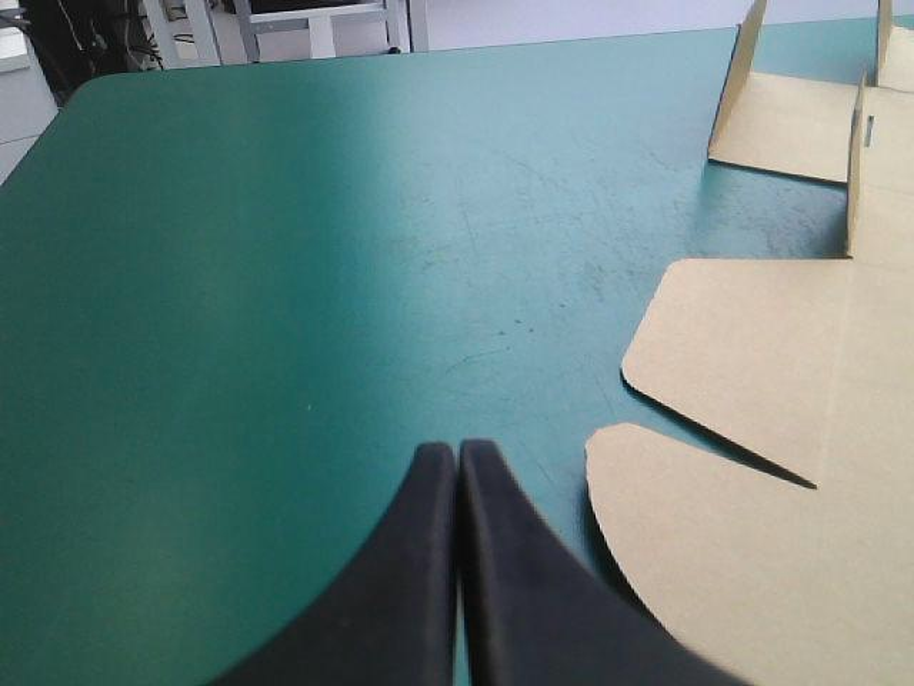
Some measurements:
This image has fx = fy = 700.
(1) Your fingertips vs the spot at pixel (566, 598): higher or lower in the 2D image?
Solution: The fingertips are higher in the 2D image.
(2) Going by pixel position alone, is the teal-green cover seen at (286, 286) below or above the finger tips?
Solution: The teal-green cover seen at (286, 286) appears above the finger tips in the photo.
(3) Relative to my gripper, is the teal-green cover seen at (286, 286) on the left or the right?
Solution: It's left for the teal-green cover seen at (286, 286).
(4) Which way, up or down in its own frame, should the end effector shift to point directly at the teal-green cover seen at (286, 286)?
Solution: The gripper should go down.
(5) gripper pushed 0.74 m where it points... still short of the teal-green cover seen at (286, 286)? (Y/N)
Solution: N
